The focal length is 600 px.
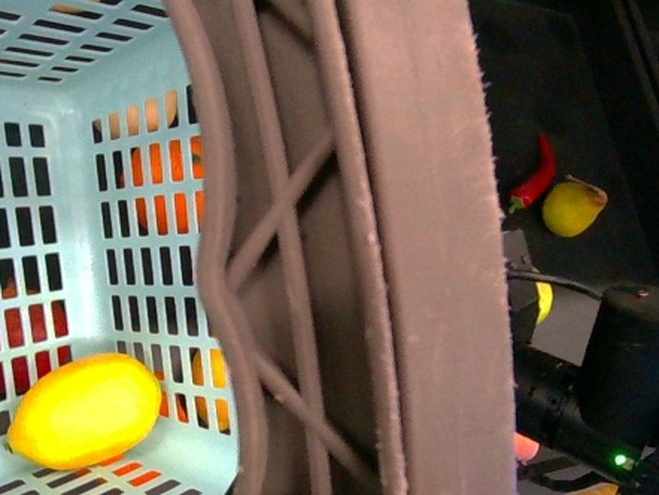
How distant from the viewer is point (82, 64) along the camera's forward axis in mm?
301

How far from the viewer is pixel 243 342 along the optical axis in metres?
0.071

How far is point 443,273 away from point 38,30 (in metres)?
0.248

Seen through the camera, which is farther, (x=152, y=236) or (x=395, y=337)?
(x=152, y=236)

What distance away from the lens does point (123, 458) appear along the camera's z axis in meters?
0.306

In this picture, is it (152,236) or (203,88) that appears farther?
(152,236)

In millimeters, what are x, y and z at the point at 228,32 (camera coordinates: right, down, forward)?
(-13, -27, 75)

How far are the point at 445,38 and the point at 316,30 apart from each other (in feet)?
0.049

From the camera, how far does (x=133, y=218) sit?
12.52 inches

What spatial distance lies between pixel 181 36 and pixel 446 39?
3.2 centimetres

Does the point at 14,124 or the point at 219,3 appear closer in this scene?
the point at 219,3

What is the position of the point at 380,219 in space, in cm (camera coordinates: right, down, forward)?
(0.5, -0.3, 6.6)

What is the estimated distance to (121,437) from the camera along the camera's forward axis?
0.305 m

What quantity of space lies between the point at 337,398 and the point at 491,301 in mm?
22

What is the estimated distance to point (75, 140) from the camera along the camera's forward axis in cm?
33.4

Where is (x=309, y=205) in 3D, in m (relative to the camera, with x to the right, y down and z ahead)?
(-0.003, -0.005, 0.073)

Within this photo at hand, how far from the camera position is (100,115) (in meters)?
0.322

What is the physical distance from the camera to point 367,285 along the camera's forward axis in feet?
0.215

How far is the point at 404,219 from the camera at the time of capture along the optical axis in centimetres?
6.6

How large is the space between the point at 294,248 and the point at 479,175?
0.023 metres
